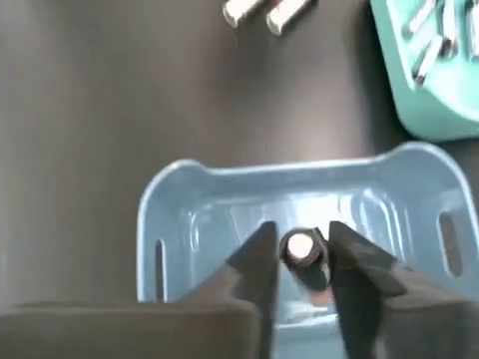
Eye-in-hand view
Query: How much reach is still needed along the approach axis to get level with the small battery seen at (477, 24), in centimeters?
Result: 16 cm
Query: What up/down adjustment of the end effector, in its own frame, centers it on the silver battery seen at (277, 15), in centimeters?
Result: 9 cm up
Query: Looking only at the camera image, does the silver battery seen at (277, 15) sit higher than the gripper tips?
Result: yes
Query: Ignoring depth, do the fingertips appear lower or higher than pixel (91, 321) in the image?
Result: higher
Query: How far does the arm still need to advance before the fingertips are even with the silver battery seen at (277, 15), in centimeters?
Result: 17 cm
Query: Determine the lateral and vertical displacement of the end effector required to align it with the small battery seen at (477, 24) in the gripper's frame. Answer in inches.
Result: 6 in right, 3 in up
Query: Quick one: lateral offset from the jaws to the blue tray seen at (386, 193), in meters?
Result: 0.06 m right
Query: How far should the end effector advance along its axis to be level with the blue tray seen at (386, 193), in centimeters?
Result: 9 cm
